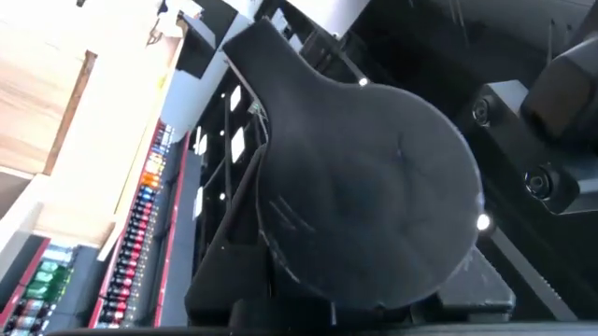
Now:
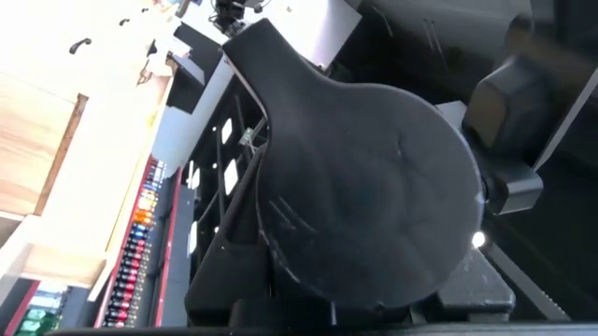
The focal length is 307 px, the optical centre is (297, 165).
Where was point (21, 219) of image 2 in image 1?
[30, 178]
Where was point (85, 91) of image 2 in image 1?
[93, 48]
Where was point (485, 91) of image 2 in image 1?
[561, 70]
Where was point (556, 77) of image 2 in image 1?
out of view
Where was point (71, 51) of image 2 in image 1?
[78, 4]
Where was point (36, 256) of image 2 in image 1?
[47, 215]
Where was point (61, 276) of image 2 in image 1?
[71, 235]
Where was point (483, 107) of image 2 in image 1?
[555, 89]
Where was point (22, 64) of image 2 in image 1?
[27, 15]
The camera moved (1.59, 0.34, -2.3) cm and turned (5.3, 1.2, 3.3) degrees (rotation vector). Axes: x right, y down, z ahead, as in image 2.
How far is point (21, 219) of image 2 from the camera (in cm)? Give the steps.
Match in image 1: (30, 178)
Lens distortion: small
Without the rotation = (30, 178) rotated by (-5.3, -1.2, -3.3) degrees = (18, 223)
Disparity in y = 223 - 219 = 4 px, too small to triangulate
Estimated depth ≈ 63.6 cm
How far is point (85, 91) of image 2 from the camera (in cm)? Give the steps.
Match in image 1: (93, 48)
Lens distortion: small
Without the rotation = (93, 48) rotated by (-5.3, -1.2, -3.3) degrees = (84, 90)
Disparity in x = 84 - 85 = -1 px, too small to triangulate
Estimated depth ≈ 58.3 cm
